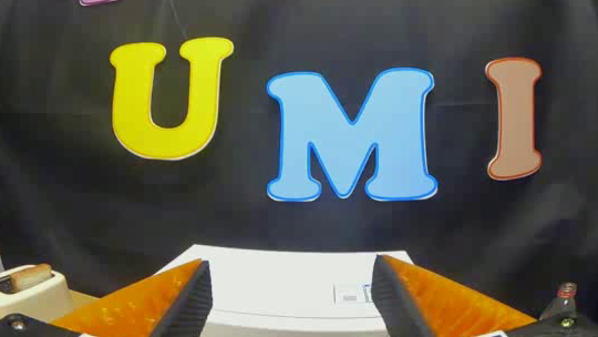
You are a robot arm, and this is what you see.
Distance (the white toaster near (x=17, y=293), the spot at (x=66, y=24)) (millimetres): 777
point-to-point distance the spot at (x=387, y=226)–the spot at (x=95, y=104) (millimetres): 729
the white toaster near (x=17, y=293) depth from viewpoint (millimetres): 467
sensor-to-spot at (x=513, y=130) distance (millimetres): 678
estimated depth of the spot at (x=387, y=226) (millimetres): 713
distance camera to the spot at (x=410, y=241) (millimetres): 712
range the spot at (x=513, y=130) to the spot at (x=440, y=57) (millimetres): 242
Euclidean distance the spot at (x=410, y=241) to the spot at (x=377, y=91) (millimetres): 357
